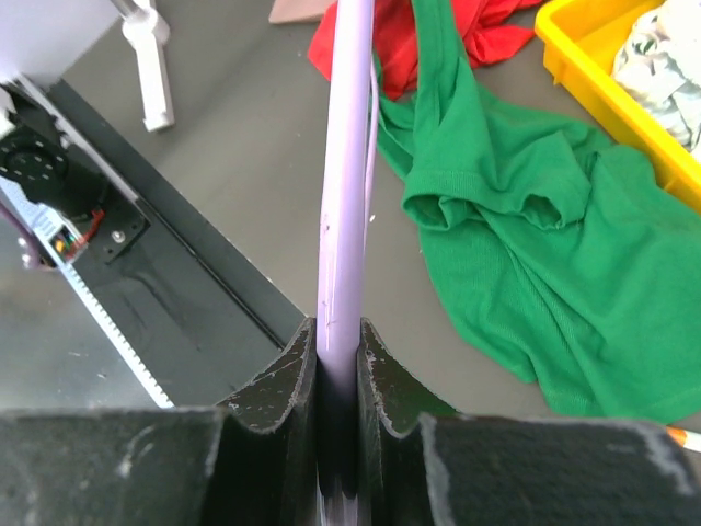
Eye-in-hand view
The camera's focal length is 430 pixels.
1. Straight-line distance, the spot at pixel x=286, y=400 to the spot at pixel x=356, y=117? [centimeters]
7.5 centimeters
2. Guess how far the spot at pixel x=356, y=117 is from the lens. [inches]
4.5 inches
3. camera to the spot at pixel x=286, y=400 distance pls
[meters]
0.079 meters
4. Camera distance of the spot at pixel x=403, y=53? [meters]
0.445 meters
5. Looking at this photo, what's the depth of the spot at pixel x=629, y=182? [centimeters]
35.5 centimeters
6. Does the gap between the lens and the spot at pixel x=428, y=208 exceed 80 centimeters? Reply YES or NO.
NO
